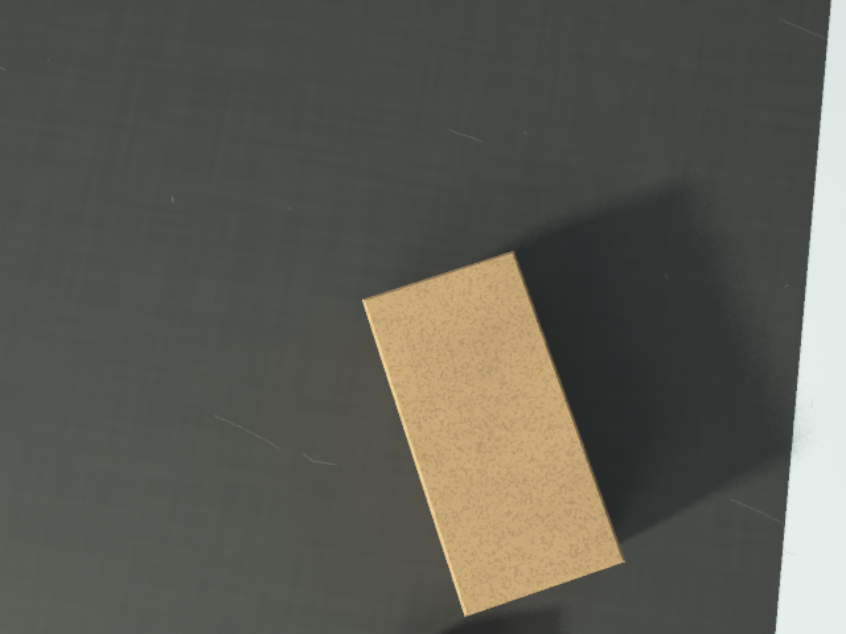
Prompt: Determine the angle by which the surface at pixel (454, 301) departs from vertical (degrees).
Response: 90°

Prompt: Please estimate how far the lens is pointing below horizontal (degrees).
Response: 79°

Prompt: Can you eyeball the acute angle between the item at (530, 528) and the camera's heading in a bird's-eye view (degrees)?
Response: 17°

